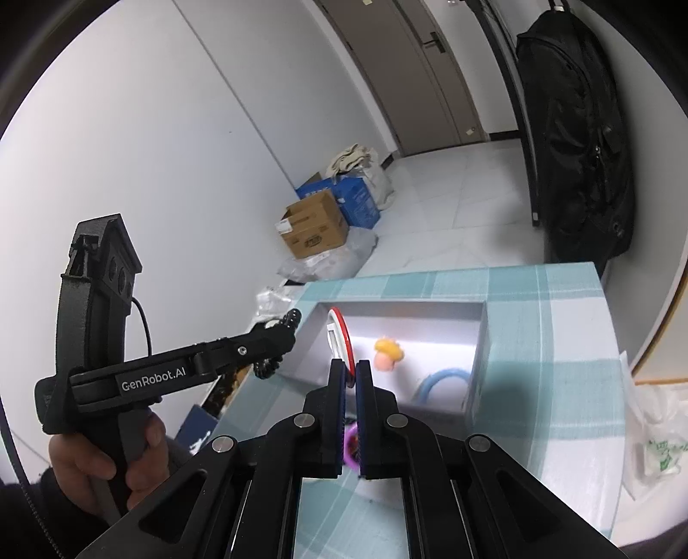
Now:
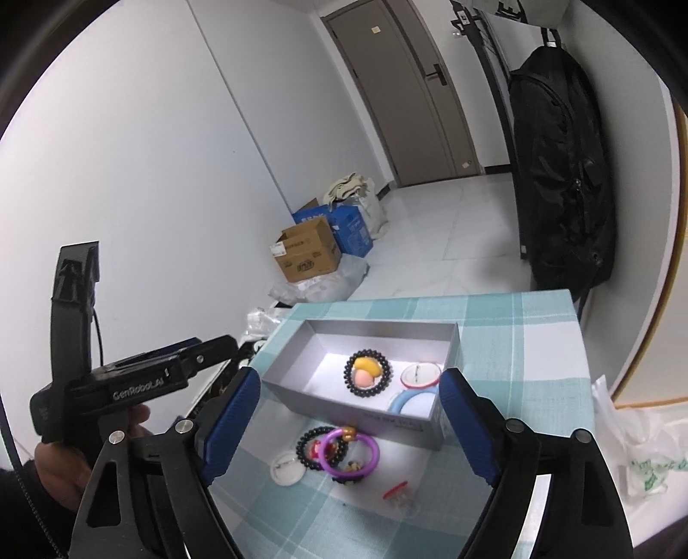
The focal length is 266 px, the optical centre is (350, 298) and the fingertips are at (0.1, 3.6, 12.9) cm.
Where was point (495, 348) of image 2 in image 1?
[521, 325]
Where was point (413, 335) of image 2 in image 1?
[437, 315]
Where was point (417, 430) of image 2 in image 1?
[448, 421]
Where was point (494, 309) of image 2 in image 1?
[518, 283]
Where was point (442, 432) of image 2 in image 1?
[472, 422]
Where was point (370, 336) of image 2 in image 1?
[389, 316]
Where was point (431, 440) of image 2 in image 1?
[462, 431]
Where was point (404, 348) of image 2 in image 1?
[428, 329]
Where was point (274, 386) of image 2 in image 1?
[289, 376]
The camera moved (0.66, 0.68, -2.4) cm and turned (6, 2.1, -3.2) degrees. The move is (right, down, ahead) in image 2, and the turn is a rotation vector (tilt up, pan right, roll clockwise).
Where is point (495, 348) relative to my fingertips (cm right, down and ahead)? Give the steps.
Match in image 1: (521, 325)
Lens distortion: too large to triangulate
Estimated depth ≈ 24.7 cm
Right of the camera ≈ 15.3 cm
Down from the camera ≈ 5.3 cm
Offset = (right, down, depth) - fingertips = (15.3, 5.3, 24.7) - (0.1, 3.6, 12.9) = (15.2, 1.7, 11.8) cm
Between the fingers? no
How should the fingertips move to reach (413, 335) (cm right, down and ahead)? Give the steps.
Match in image 1: (437, 315)
Lens distortion: too large to triangulate
Estimated depth ≈ 25.3 cm
Right of the camera ≈ 6.2 cm
Down from the camera ≈ 3.7 cm
Offset = (right, down, depth) - fingertips = (6.2, 3.7, 25.3) - (0.1, 3.6, 12.9) = (6.1, 0.1, 12.4) cm
Between the fingers? no
